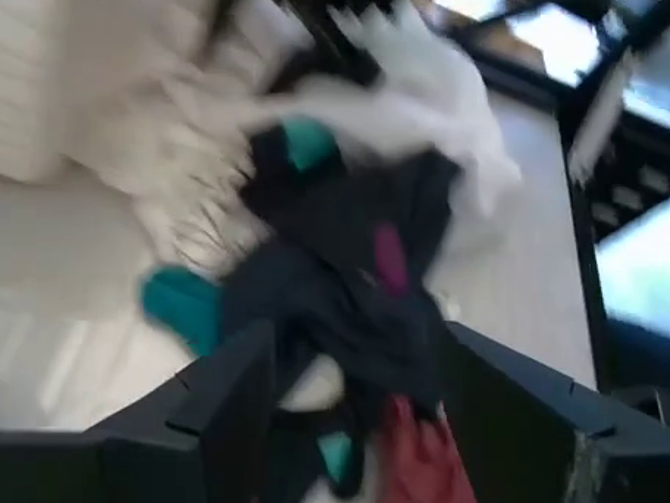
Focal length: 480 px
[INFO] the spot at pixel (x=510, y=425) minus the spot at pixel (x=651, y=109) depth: -29.7 inches
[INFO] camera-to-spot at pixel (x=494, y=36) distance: 29.9 inches
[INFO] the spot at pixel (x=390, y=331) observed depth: 13.5 inches
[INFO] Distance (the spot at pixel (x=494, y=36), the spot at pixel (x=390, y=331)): 23.9 inches
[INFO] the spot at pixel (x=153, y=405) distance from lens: 2.6 inches
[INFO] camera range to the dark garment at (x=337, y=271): 14.2 inches
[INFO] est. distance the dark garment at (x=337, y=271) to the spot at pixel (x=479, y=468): 10.9 inches
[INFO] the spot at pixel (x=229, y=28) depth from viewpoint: 15.5 inches
